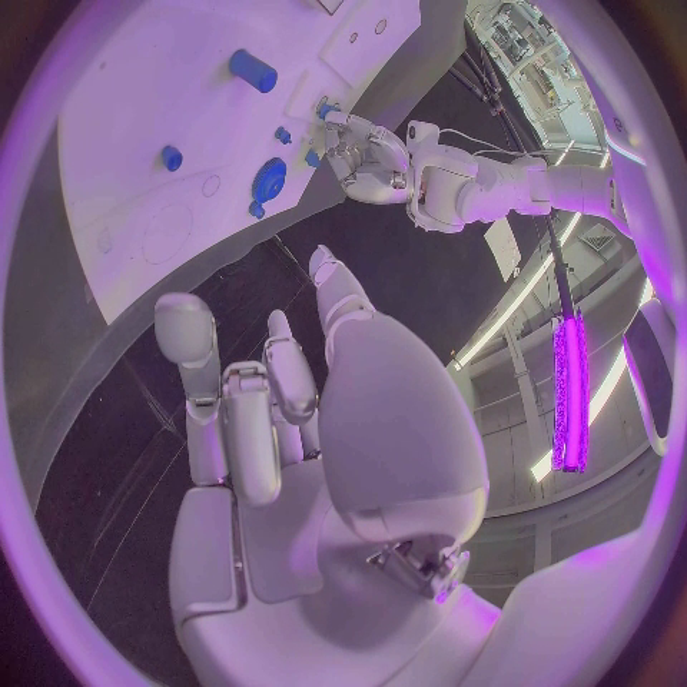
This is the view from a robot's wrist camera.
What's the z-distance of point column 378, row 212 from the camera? 91.0 cm
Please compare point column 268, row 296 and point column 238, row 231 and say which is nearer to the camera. point column 238, row 231
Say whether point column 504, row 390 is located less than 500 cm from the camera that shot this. yes
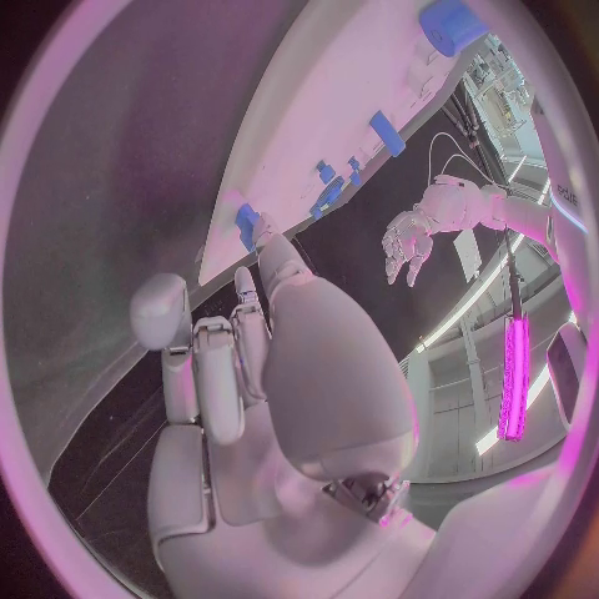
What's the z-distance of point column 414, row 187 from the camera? 70.3 cm
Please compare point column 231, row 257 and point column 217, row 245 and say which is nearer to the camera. point column 217, row 245
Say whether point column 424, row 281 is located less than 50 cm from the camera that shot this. no
